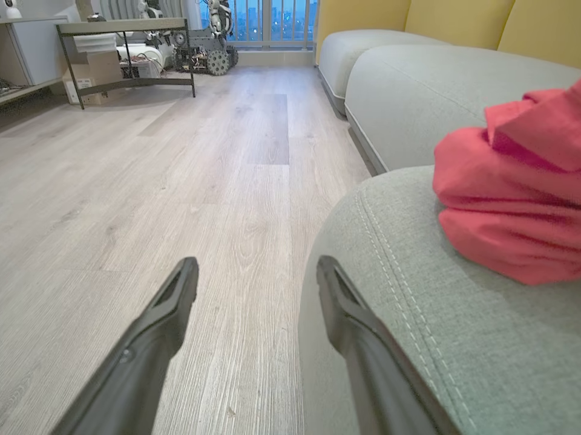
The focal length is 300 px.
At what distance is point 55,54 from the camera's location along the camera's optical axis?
65.43 inches

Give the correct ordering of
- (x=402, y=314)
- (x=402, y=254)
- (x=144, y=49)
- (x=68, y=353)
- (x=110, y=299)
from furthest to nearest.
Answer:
(x=144, y=49), (x=110, y=299), (x=68, y=353), (x=402, y=254), (x=402, y=314)

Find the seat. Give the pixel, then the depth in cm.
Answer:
[443,338], 17.2 cm

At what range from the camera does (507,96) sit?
0.586 metres

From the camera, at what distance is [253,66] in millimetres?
3200

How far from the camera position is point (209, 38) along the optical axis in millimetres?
2746

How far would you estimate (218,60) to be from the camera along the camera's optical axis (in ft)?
8.884

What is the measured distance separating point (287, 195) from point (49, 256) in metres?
0.676

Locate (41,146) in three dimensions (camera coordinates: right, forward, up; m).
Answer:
(-1.144, 1.263, 0.329)

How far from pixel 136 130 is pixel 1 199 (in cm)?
71.0

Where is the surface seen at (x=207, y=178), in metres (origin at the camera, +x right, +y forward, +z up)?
(-0.293, 1.053, 0.137)

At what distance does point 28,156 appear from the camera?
45.96 inches

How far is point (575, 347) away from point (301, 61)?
3.467 metres

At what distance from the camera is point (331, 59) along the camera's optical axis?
1.812 m

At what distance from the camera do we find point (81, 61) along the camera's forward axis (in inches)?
66.61

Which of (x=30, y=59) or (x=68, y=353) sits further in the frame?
(x=30, y=59)

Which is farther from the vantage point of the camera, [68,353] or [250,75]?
[250,75]

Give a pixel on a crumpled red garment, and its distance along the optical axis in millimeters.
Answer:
(534,193), 173 millimeters

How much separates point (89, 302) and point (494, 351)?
67.4 cm
